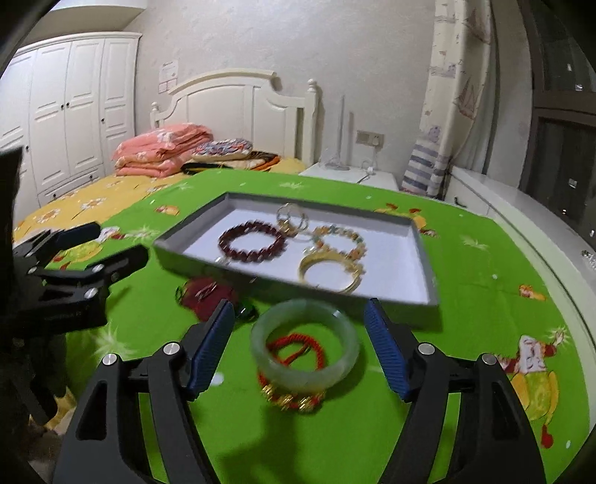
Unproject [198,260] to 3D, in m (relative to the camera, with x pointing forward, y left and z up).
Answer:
(0.201, 0.095, -0.014)

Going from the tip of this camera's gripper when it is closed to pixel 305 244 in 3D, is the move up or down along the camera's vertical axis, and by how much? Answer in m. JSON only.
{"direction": "up", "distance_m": 0.039}

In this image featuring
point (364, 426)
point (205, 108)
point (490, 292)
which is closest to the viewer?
point (364, 426)

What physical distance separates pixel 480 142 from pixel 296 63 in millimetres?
1178

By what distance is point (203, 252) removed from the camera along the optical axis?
0.857 ft

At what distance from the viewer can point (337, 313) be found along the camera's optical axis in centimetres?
16.9

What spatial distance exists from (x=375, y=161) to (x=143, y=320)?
1459 mm

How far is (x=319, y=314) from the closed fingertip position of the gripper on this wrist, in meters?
0.052

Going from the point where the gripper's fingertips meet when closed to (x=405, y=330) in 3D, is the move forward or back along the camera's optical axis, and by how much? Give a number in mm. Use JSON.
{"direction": "back", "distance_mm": 46}

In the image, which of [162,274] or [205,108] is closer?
[162,274]

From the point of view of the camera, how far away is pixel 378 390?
0.435 ft

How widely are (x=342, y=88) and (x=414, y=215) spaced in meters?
1.199

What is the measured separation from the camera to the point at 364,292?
0.706 feet

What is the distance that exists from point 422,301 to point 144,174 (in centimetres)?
163.3

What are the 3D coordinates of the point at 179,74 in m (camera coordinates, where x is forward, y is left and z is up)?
(1.360, 1.031, 1.475)

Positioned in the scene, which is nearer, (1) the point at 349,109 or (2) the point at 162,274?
(2) the point at 162,274

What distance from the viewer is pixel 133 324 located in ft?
0.538

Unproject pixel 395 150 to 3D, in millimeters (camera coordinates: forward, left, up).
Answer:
(1266, -597, 602)

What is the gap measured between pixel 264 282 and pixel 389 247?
0.583ft

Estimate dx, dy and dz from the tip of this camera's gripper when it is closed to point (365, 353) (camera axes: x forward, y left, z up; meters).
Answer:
(0.031, -0.050, -0.047)

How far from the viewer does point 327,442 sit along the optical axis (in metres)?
0.102

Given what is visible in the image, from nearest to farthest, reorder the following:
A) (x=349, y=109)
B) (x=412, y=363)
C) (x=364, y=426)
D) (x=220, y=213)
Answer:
(x=412, y=363), (x=364, y=426), (x=220, y=213), (x=349, y=109)

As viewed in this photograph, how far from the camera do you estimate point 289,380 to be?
0.122 metres

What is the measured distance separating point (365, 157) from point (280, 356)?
1425mm

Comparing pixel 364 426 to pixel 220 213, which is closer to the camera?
pixel 364 426

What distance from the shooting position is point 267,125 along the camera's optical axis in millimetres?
1393

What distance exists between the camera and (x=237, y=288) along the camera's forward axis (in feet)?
0.675
